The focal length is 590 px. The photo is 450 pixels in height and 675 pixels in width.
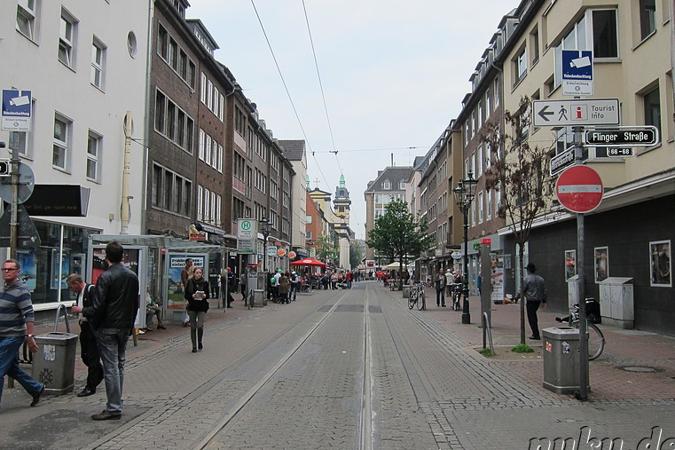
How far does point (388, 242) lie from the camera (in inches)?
2323

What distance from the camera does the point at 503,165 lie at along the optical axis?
1267 centimetres

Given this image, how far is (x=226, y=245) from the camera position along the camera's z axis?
4115 centimetres

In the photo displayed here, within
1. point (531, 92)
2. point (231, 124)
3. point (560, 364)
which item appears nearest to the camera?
point (560, 364)

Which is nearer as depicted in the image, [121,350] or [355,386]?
[121,350]

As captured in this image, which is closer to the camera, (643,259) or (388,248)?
(643,259)

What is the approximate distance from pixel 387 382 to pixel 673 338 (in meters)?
8.96

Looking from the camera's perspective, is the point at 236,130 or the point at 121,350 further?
the point at 236,130

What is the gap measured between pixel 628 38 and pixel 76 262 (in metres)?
18.3

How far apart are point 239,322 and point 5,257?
10906mm

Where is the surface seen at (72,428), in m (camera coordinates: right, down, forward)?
(-2.78, 2.13, 6.17)

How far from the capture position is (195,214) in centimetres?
3291

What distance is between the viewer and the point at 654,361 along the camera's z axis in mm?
10650

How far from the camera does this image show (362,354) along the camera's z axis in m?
12.0

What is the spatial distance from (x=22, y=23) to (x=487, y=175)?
13.0 meters

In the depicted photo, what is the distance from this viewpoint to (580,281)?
24.8ft

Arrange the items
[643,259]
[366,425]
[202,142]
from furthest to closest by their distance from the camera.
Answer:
[202,142] > [643,259] > [366,425]

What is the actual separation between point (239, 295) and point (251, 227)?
9.85m

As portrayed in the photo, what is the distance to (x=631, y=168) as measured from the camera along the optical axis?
54.7 feet

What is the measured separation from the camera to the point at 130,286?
6.62 meters

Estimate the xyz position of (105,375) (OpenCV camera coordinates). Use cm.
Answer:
(-258, 167, 655)

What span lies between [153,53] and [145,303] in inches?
587

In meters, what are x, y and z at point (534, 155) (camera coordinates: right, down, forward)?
(4.20, -1.47, 12.65)
